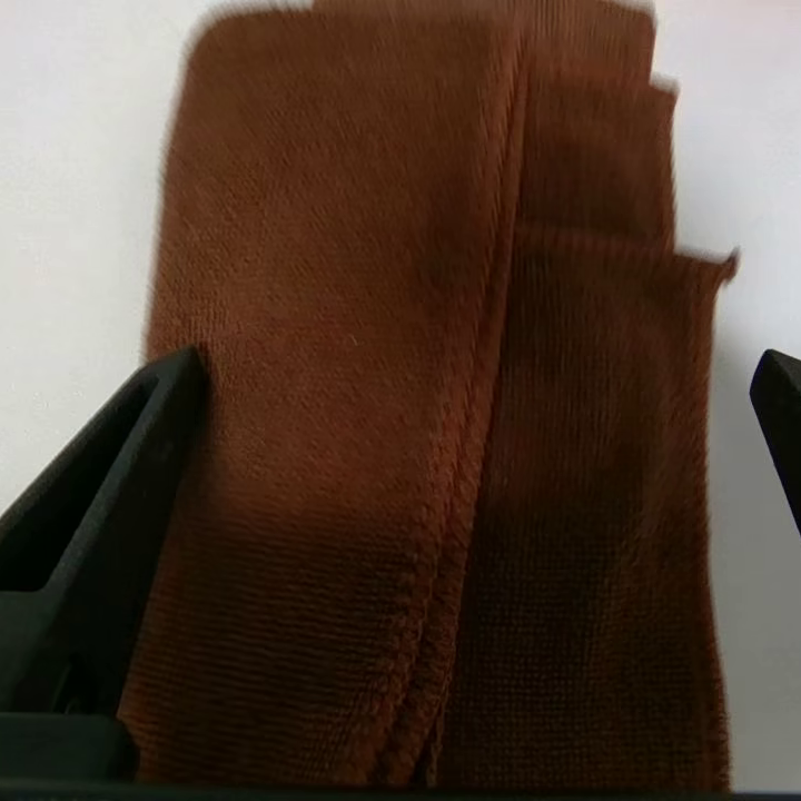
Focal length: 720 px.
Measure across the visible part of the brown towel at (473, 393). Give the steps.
Physical span ≈ 8.5 cm
Edge pixels: (213, 391), (704, 396)
Span in the image = √((704 - 213)² + (396 - 391)²) = 491 px
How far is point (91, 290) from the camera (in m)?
0.159
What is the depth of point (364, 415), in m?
0.111
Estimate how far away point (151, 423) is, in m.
0.095
